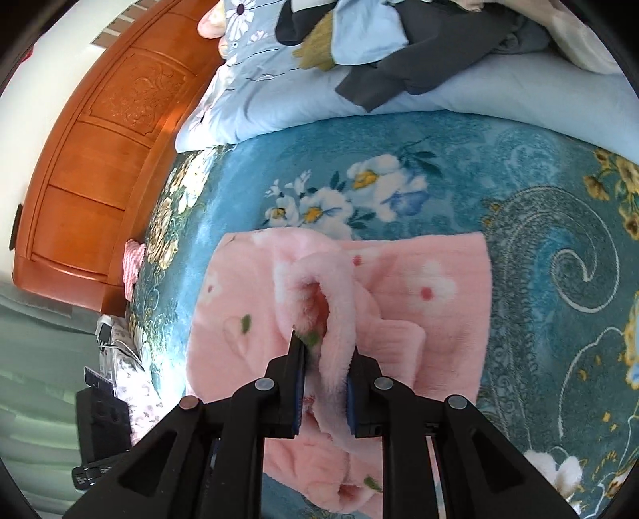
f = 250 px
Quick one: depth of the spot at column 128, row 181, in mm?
675 millimeters.
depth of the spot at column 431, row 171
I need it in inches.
8.1 inches.
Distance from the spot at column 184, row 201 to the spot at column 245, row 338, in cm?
55.1 centimeters.
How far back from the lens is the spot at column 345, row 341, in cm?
9.6 centimeters.
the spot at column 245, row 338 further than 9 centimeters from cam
Yes.
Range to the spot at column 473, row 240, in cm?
13.0 centimeters.
